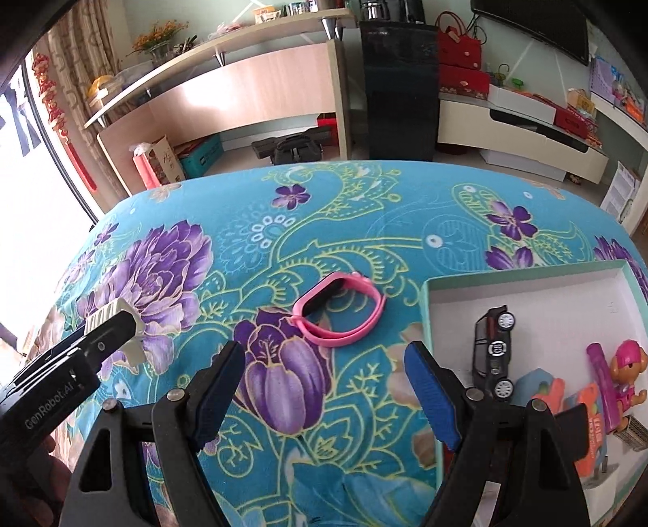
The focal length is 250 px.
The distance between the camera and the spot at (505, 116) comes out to 75.8 cm.
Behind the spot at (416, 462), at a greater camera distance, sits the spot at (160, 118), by 96.3 cm.
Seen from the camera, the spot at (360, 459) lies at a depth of 11.9 cm.
